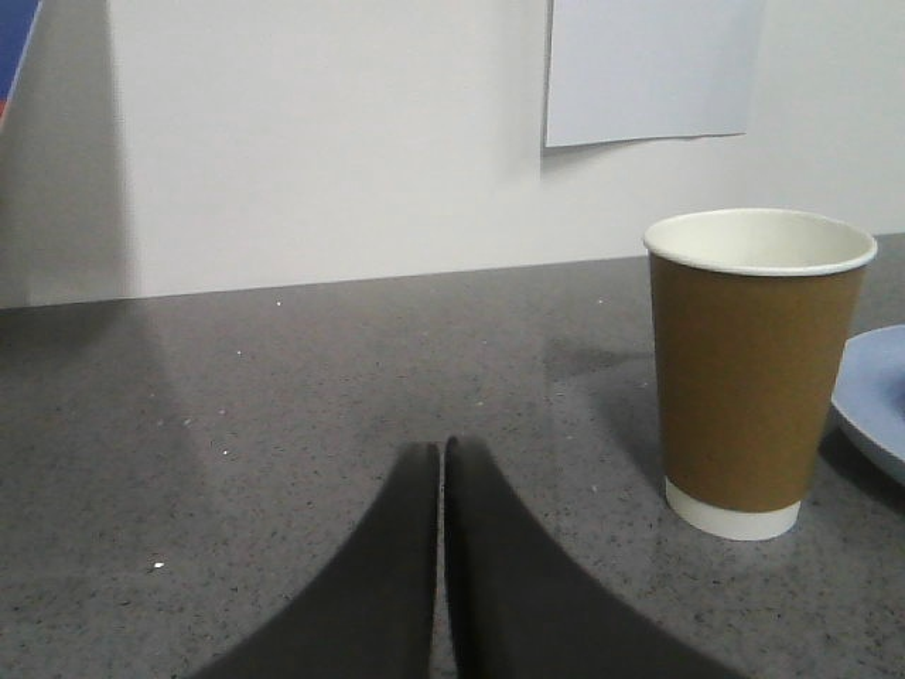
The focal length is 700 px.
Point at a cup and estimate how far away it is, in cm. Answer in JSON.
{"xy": [752, 286], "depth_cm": 26.3}
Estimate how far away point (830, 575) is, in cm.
28.3
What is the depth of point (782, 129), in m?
0.667
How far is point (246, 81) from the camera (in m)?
0.627
